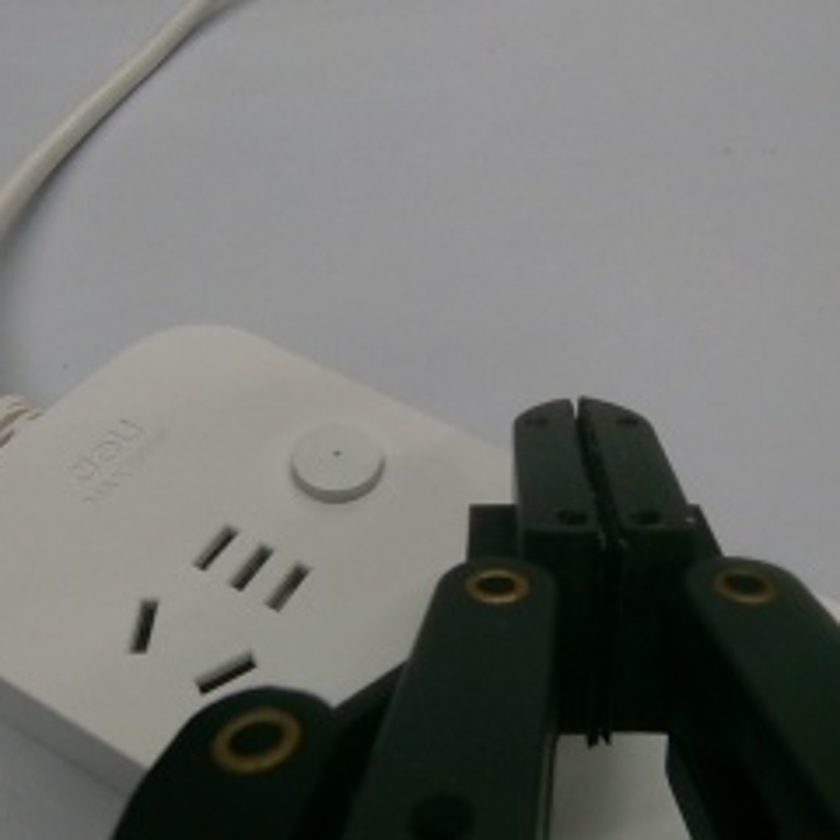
**What distance is the round button from the camera at?
(A) 0.12 m
(B) 0.07 m
(C) 0.05 m**
(A)

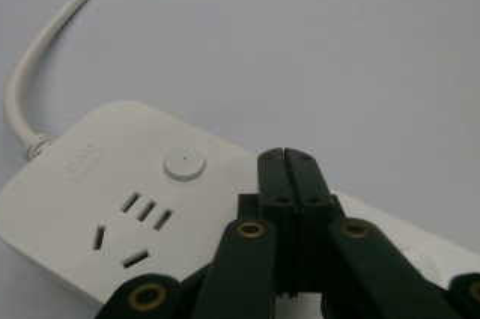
**What distance is the round button located at column 184, row 163 from the camera at?
(A) 0.17 m
(B) 0.08 m
(C) 0.12 m
(D) 0.25 m**
(C)

